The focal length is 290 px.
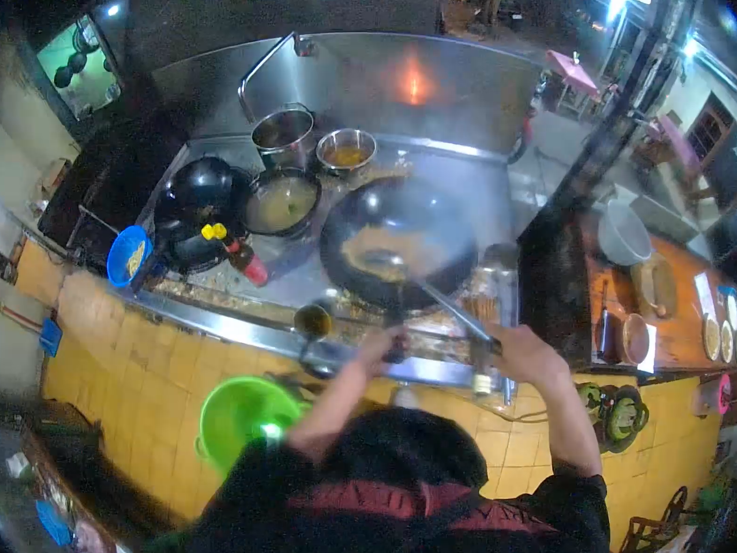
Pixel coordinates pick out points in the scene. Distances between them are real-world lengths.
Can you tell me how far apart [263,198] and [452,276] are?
0.631 m

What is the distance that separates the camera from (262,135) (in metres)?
0.896

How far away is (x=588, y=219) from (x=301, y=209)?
92.7cm

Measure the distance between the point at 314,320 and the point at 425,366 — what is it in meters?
0.332

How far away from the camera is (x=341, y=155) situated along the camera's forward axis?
3.054 ft

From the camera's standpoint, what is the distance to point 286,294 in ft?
2.666

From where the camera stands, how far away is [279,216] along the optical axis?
87.0 cm

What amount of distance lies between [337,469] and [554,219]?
0.943m

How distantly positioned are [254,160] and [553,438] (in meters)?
1.107

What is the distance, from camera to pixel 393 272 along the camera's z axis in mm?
694

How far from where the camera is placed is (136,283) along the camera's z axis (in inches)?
29.51

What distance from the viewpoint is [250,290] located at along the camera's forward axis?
0.827 m

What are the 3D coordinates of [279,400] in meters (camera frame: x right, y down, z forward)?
(-0.263, 0.371, 0.782)

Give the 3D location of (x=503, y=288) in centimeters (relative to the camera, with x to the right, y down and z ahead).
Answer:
(40.3, 3.5, 79.7)

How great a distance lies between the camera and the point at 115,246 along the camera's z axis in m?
0.757

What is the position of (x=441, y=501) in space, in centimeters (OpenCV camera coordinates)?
(7.8, 23.4, 22.7)

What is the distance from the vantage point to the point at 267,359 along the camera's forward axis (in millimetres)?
1328

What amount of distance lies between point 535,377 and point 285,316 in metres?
0.679
